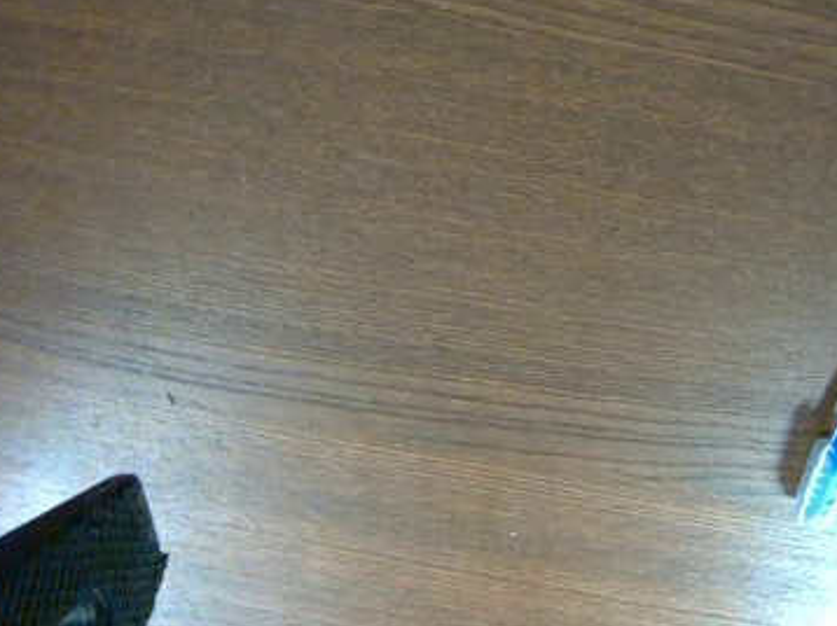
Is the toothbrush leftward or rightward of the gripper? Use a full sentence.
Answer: To reach the toothbrush, the hand has to go right.
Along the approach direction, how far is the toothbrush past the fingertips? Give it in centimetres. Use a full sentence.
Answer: The approach-axis offset between the TCP and the toothbrush is 15.8 cm.
